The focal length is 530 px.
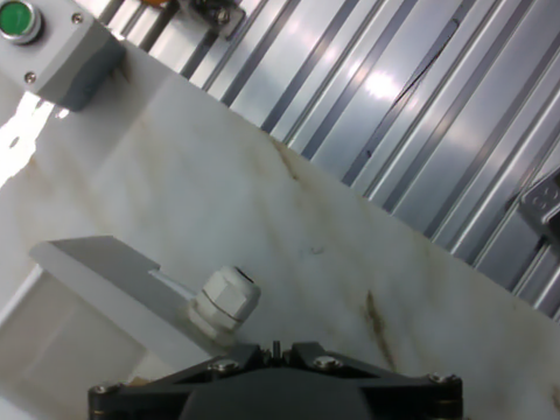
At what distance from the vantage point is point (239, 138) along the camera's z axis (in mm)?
427

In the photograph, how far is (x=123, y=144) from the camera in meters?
0.428

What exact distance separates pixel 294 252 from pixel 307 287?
3.0 cm

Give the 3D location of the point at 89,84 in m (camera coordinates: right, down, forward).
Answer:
(-0.147, -0.097, 0.410)

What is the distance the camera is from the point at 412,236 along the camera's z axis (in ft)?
1.396

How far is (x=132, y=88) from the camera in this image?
1.403ft

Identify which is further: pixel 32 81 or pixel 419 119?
pixel 419 119

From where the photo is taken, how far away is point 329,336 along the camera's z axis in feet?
1.399

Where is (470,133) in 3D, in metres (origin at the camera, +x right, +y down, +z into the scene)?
(0.155, -0.062, 0.428)

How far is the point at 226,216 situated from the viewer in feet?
1.404

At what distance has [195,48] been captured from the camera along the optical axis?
43.1cm

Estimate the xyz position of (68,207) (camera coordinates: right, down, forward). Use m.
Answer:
(-0.171, -0.002, 0.429)

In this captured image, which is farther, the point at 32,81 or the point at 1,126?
the point at 1,126

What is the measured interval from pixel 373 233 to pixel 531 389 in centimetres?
17.6

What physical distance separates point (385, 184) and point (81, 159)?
248 millimetres

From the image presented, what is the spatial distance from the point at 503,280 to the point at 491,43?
0.632 feet

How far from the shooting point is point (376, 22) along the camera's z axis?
429mm

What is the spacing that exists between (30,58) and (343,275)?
277mm

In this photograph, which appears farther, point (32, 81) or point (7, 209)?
point (7, 209)

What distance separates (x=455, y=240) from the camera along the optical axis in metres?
0.428

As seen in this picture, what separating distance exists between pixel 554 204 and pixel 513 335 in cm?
10.9
